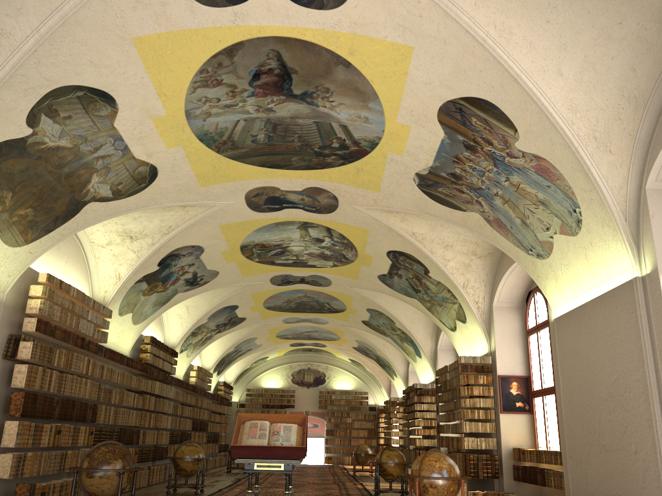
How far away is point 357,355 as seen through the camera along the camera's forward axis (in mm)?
37713

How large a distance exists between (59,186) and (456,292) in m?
10.6

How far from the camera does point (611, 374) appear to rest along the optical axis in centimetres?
923

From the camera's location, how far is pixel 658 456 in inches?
310

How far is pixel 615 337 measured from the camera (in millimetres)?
9126

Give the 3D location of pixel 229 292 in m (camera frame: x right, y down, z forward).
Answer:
(-4.01, 1.29, 22.56)

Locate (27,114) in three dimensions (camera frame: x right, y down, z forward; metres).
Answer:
(-4.80, -2.29, 9.06)

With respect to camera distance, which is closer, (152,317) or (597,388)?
(597,388)

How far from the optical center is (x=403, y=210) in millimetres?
14016

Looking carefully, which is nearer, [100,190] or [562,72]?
[562,72]

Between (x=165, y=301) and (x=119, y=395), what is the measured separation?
3770 mm

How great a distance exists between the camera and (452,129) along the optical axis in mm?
10133

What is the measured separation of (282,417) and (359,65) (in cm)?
621

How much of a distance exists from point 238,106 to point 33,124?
137 inches

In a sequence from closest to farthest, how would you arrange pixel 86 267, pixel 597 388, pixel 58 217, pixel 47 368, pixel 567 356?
pixel 597 388 → pixel 567 356 → pixel 58 217 → pixel 47 368 → pixel 86 267

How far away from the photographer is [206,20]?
8482 mm

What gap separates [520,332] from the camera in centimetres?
1585

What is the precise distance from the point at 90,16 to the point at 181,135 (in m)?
3.53

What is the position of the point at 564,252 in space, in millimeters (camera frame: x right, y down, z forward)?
(4259, -121, 10446)

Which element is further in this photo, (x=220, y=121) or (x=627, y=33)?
(x=220, y=121)

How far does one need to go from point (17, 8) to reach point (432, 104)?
6293mm

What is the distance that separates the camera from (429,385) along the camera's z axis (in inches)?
911

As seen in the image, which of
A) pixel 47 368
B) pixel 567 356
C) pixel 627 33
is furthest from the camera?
pixel 47 368
